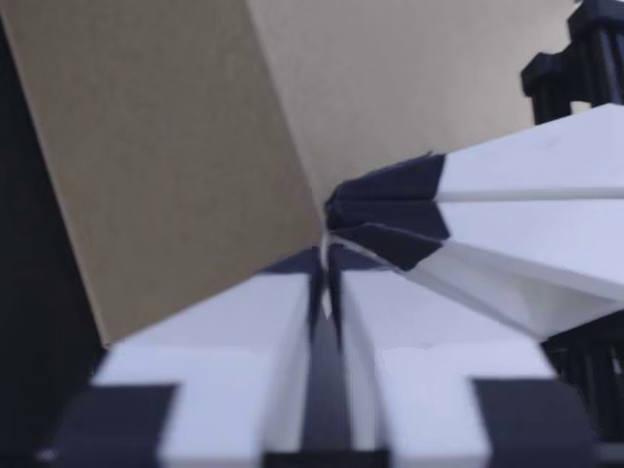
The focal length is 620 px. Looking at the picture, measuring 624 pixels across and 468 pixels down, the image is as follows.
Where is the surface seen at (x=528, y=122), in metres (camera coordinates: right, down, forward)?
(0.100, -0.055, 0.314)

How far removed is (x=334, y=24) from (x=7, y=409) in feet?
0.529

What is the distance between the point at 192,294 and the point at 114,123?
6.4 cm

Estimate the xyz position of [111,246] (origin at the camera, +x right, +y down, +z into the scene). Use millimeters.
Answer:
(-77, 5, 219)

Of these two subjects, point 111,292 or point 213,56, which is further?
point 111,292

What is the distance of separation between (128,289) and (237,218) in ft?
0.201

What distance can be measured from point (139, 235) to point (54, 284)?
1.62 inches

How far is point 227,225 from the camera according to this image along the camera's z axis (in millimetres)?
184

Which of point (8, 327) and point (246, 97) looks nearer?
point (246, 97)

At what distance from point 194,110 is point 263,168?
0.031m

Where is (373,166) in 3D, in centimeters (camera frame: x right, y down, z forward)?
(1.3, -2.0, 19.4)

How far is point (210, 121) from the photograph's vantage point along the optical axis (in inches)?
7.20

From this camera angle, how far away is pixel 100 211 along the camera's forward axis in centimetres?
21.9

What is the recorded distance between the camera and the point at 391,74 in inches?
8.57

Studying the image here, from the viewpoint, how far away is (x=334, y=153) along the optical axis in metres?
0.180

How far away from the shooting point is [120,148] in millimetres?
208

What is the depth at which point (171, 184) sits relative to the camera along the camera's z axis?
0.196 metres

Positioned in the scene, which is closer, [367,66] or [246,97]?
[246,97]

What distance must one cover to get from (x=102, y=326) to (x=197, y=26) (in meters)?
0.116

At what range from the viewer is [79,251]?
23.0cm

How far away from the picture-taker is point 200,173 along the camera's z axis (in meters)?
0.188
